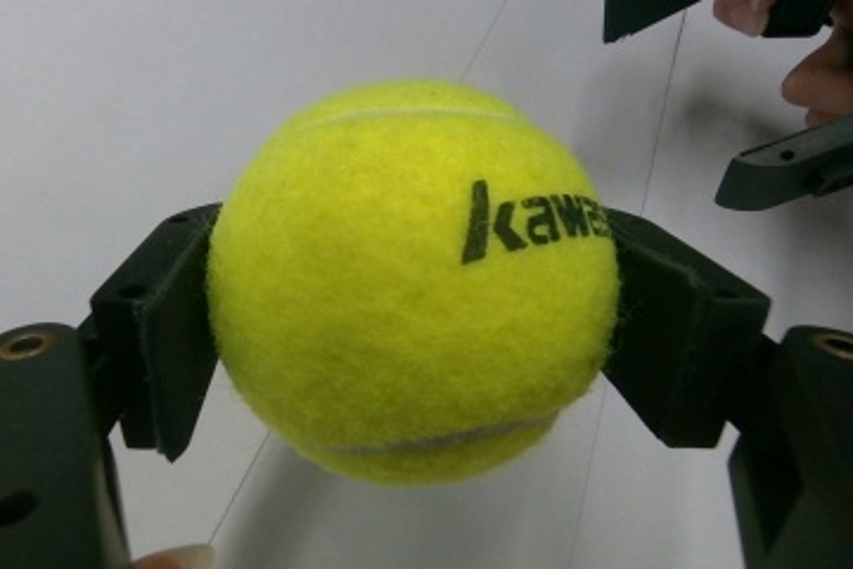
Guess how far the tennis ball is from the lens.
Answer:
0.068 meters.
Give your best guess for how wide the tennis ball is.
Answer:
0.060 meters.
